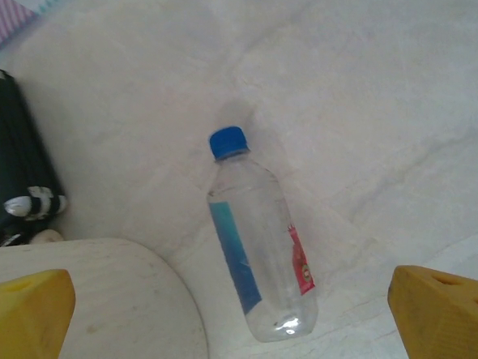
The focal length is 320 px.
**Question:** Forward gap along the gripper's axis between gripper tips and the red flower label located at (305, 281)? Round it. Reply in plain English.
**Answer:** I'd say 11 cm.

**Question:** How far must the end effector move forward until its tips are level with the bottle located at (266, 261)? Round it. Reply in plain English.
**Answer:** Roughly 11 cm ahead of the tips.

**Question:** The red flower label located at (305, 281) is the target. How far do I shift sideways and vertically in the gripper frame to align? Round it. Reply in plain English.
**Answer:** Go 6 cm right and 12 cm down.

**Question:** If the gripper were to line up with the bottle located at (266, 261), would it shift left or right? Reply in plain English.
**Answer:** Confirmed: right.

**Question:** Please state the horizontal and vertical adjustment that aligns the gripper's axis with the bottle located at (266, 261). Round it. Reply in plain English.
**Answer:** It's 3 cm right and 9 cm down.

